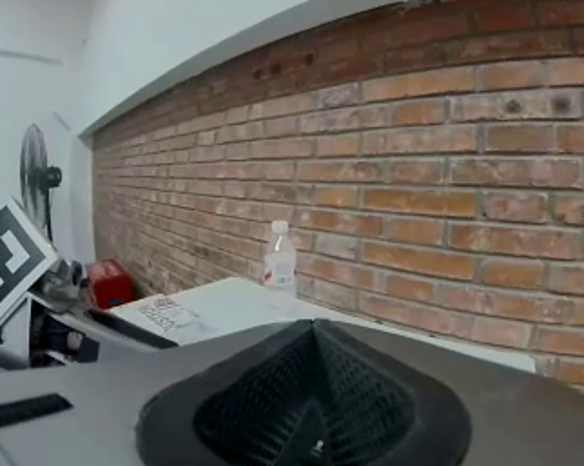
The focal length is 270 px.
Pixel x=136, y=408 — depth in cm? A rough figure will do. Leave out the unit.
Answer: 6
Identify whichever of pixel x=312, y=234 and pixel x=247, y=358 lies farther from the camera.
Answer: pixel x=312, y=234
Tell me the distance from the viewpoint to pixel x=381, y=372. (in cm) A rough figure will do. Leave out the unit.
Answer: 8
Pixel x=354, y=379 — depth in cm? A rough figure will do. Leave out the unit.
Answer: 9
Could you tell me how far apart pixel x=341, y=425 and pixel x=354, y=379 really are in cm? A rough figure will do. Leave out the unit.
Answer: 2
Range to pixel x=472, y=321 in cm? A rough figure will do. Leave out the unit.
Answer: 46
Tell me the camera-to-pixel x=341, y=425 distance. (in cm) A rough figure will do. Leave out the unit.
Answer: 9
